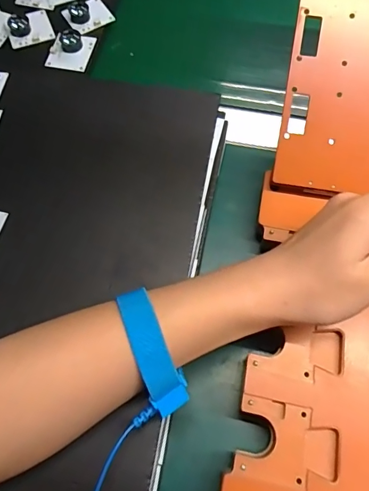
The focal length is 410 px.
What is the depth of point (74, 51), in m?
0.431
